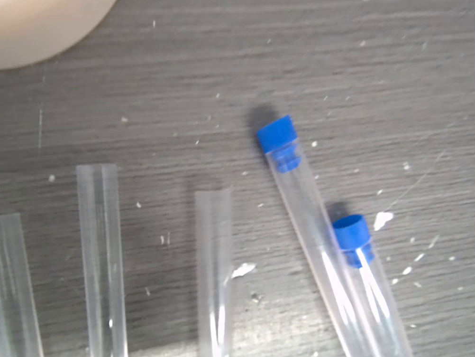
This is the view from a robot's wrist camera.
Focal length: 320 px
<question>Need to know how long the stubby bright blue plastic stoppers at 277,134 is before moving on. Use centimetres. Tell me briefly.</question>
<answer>That's around 2.1 centimeters.</answer>
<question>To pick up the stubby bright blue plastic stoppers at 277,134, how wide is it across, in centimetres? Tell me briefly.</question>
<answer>About 1.4 centimeters.</answer>
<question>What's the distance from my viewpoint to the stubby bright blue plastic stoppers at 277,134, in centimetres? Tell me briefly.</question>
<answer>It's 13.5 centimeters away.</answer>
